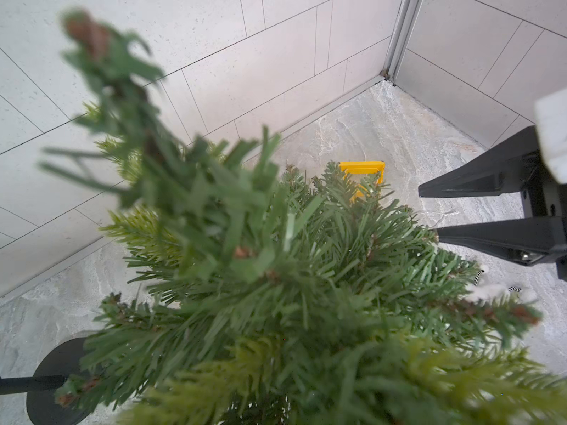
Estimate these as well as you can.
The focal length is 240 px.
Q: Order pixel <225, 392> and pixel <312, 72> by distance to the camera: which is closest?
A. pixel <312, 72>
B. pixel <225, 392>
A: B
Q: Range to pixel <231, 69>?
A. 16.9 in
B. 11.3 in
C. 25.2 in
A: A
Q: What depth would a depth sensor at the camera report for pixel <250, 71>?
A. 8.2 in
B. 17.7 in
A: B
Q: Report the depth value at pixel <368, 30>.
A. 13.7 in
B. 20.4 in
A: B
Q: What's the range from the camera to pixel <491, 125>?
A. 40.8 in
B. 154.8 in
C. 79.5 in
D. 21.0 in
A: D
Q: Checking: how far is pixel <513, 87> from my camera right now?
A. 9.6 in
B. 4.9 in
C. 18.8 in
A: C
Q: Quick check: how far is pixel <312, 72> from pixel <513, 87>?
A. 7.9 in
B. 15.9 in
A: B
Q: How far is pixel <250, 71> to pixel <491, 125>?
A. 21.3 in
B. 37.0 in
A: A
